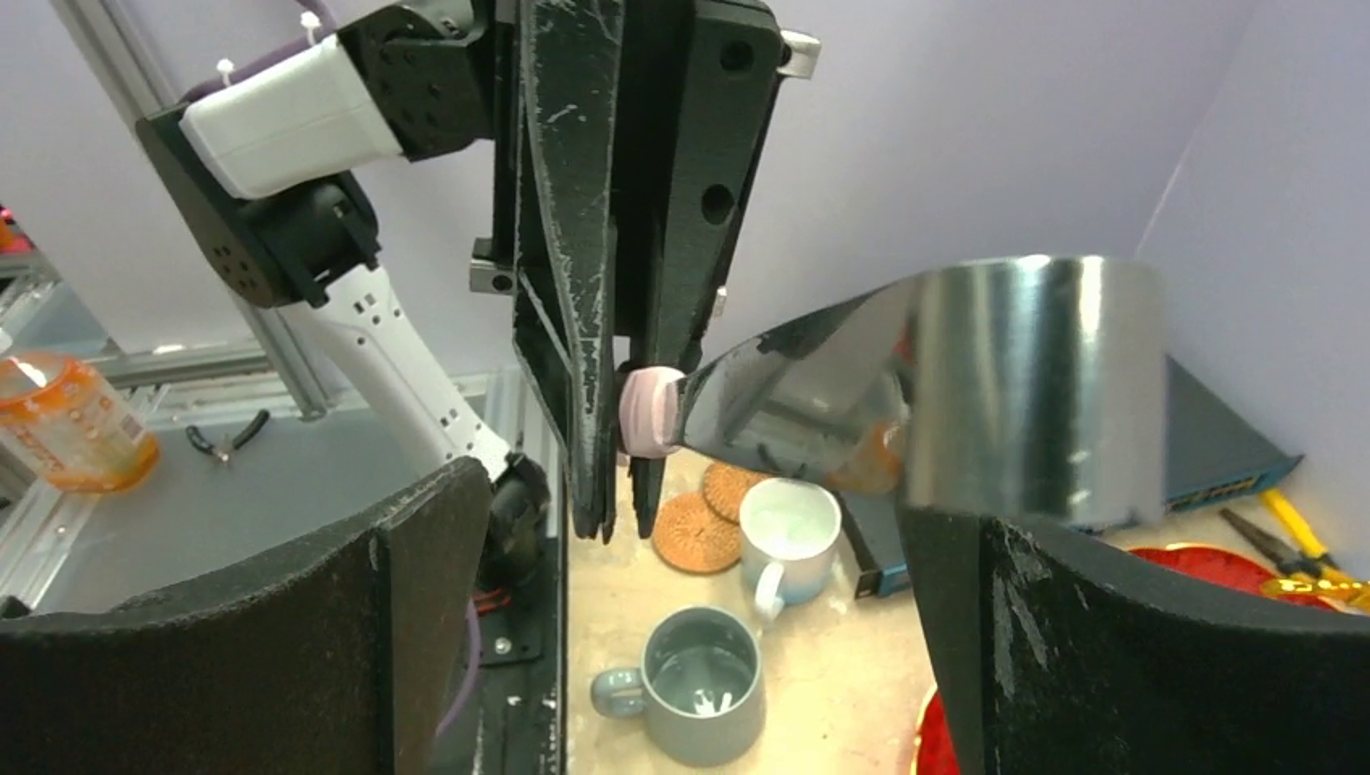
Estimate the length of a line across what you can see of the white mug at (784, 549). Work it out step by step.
Actual span ≈ 7.9 cm
Opposite edges: (742, 549), (836, 549)
Span in the image = 836 - 742 = 94 px
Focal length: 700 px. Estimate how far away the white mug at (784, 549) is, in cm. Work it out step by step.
Distance = focal length * actual span / span in the image = 700 * 7.9 / 94 = 58.8 cm
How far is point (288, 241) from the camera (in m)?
0.438
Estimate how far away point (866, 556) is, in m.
0.642
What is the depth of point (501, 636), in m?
0.629
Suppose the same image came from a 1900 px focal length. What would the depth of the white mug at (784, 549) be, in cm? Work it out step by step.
Distance = focal length * actual span / span in the image = 1900 * 7.9 / 94 = 159.7 cm
